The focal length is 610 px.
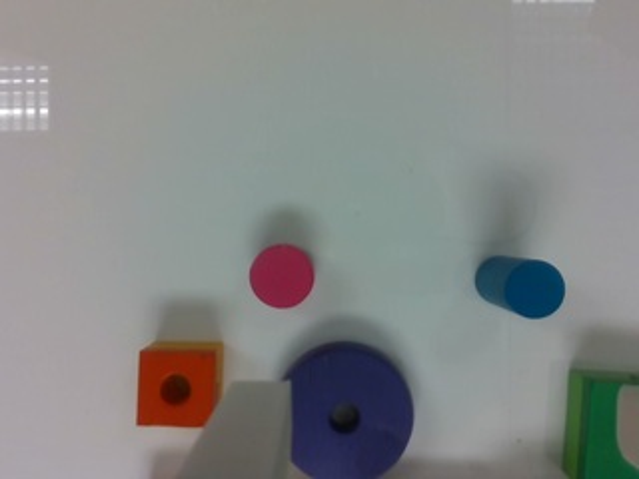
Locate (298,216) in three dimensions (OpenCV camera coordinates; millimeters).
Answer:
(-13, -13, 357)

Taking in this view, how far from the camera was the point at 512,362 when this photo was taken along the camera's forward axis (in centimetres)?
35.8

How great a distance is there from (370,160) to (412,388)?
0.135 metres

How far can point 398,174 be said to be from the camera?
0.357 m

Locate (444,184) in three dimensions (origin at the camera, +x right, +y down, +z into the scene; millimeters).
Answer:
(72, -31, 356)

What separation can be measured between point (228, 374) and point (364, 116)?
0.170 m

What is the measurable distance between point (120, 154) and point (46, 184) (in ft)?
0.150

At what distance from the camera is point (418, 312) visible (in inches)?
14.08

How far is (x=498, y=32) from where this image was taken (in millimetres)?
355

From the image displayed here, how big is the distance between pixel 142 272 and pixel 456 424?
0.203 metres

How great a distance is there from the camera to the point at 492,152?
1.168ft

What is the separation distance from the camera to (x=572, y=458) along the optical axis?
0.347m

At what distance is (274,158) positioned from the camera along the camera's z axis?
356 millimetres

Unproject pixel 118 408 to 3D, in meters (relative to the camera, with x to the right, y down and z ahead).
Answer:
(-0.117, 0.099, 0.358)

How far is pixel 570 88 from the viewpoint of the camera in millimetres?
355

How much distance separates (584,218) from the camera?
35.6cm

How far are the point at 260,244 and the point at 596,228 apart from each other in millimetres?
194

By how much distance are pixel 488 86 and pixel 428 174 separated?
0.061 m
